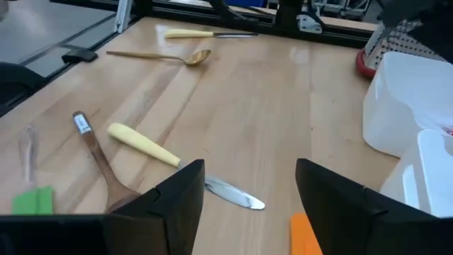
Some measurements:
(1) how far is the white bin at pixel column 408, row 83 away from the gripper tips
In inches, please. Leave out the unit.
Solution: 14.6
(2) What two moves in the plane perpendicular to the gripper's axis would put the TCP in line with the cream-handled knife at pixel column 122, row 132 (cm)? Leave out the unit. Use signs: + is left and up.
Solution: +14.3, -4.9
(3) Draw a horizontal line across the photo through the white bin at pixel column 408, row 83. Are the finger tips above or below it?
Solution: below
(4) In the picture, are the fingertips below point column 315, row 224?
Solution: no
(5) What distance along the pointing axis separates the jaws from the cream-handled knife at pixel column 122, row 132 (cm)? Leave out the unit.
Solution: 17.2
